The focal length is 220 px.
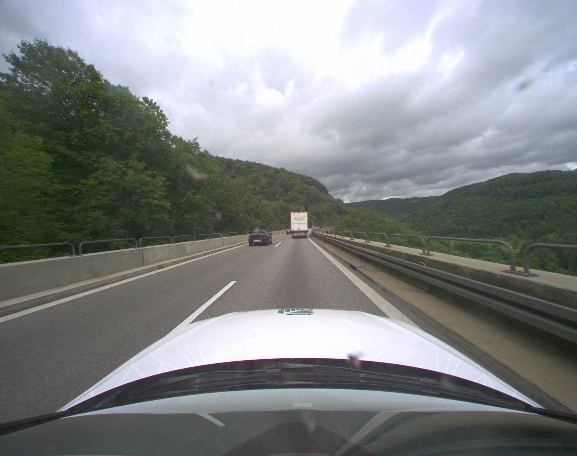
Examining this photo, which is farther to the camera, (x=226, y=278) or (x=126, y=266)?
(x=126, y=266)

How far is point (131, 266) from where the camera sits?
8.02 meters

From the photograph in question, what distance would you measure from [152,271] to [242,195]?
45058 mm

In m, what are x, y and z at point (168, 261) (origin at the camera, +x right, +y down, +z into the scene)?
(-5.51, 1.51, 9.62)

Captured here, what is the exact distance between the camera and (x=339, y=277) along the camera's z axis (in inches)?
254

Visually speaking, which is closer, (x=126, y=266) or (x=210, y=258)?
(x=126, y=266)

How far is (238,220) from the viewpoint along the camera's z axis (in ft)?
141

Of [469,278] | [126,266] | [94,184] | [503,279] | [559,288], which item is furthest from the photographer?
[94,184]

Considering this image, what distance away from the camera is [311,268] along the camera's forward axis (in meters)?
7.91

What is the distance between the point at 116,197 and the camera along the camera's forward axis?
20537 mm

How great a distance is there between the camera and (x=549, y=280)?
2.35 metres

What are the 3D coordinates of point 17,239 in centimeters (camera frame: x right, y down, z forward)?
(-1254, 60, 982)

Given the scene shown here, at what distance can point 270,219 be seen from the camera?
57.2 meters

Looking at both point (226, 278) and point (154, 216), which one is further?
point (154, 216)

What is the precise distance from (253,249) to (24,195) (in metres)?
12.4

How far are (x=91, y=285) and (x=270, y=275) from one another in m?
4.80

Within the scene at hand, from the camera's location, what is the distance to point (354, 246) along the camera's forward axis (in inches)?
369

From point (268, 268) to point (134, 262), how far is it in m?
5.08

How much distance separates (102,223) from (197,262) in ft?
43.1

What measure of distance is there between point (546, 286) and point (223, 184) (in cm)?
5047

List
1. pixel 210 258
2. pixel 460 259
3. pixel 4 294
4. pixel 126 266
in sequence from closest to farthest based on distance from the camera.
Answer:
1. pixel 460 259
2. pixel 4 294
3. pixel 126 266
4. pixel 210 258

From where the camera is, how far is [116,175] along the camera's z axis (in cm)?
1784

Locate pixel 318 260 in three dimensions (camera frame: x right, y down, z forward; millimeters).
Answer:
(1194, 1523, 9998)
